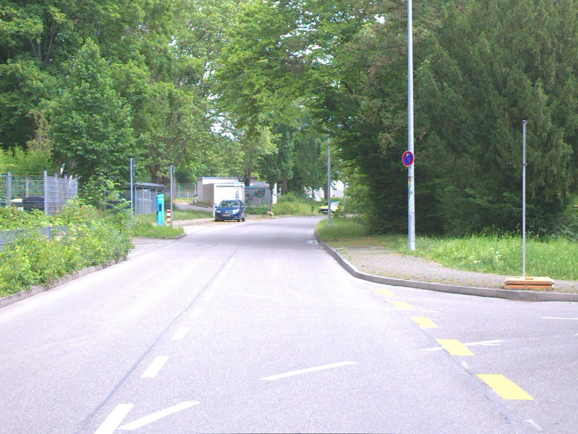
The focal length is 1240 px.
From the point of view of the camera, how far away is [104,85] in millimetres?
57316

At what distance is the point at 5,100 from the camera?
69856 millimetres

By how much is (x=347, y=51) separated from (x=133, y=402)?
3475 centimetres

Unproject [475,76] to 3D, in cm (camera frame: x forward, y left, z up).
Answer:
(3650, -552, 412)

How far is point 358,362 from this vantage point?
1231 cm

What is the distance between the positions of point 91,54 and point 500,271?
46.7 metres

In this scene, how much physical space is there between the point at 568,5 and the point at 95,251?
53.0 feet

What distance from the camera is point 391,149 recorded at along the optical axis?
46.2 m

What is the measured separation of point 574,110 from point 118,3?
142 feet

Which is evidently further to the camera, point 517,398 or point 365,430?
point 517,398

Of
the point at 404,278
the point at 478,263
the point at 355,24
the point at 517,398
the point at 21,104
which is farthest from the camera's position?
the point at 21,104

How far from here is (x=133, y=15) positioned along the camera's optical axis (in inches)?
3005

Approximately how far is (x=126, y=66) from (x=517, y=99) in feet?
126

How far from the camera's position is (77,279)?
75.7 ft

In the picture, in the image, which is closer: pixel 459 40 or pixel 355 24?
pixel 459 40

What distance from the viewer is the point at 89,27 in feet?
229

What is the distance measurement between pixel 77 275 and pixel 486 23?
1693cm

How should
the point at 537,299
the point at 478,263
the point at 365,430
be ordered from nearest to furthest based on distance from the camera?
the point at 365,430, the point at 537,299, the point at 478,263

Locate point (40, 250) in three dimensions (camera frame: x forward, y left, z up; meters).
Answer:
(20.91, 4.19, -0.56)

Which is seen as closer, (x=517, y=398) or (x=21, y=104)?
(x=517, y=398)

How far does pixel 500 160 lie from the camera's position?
3543 centimetres

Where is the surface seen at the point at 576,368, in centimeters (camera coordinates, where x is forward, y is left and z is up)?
(1214, -282, -148)

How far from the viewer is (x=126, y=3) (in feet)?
254
